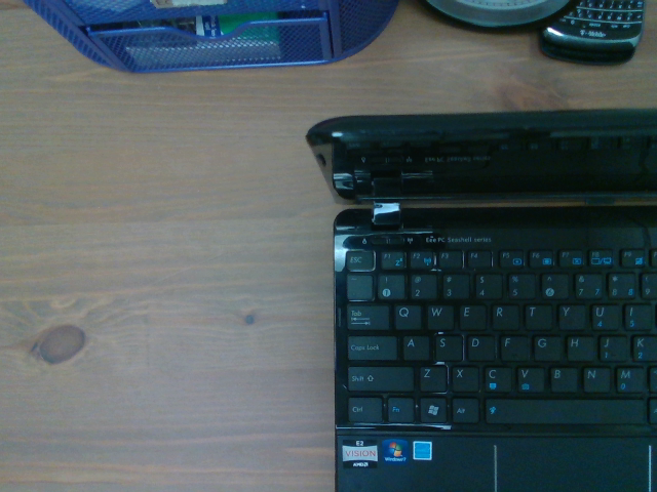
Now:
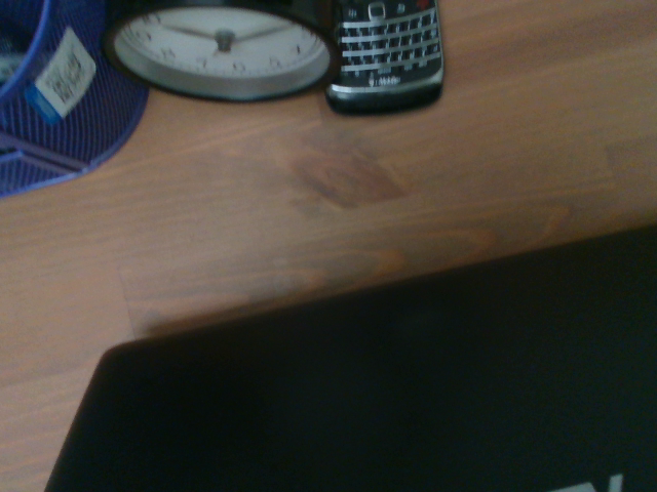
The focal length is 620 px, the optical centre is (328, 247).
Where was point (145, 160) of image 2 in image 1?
[380, 61]
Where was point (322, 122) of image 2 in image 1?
[530, 59]
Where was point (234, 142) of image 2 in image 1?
[454, 62]
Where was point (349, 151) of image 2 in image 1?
[547, 87]
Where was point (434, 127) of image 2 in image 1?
[620, 82]
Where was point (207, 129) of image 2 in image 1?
[435, 47]
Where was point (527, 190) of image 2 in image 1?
out of view
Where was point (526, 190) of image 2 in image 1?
out of view
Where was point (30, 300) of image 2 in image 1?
[267, 153]
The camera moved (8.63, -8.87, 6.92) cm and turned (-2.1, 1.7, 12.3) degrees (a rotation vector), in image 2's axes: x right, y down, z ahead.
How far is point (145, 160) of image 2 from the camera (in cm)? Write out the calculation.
Same point in image 1: (380, 61)
Lens distortion: small
Corrected for the turn = (380, 61) rotated by (2.1, -1.7, -12.3) degrees = (318, 31)
Disparity in x = 318 - 145 = 173 px
Pixels from centre = 318 - 328 = -10 px
Depth = (focal length · move right - pixels from centre · move ahead) / disparity = (620 · 8.63 - (-10) · 6.92) / 173 = (5350.6 - (-69.2)) / 173 = 5419.8 / 173 = 31.3 cm
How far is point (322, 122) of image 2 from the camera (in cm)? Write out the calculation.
Same point in image 1: (530, 59)
Lens distortion: small
Corrected for the turn = (530, 59) rotated by (2.1, -1.7, -12.3) degrees = (465, -1)
Disparity in x = 465 - 322 = 143 px
Pixels from centre = 465 - 328 = 137 px
Depth = (focal length · move right - pixels from centre · move ahead) / disparity = (620 · 8.63 - 137 · 6.92) / 143 = (5350.6 - 948.04) / 143 = 4402.56 / 143 = 30.8 cm
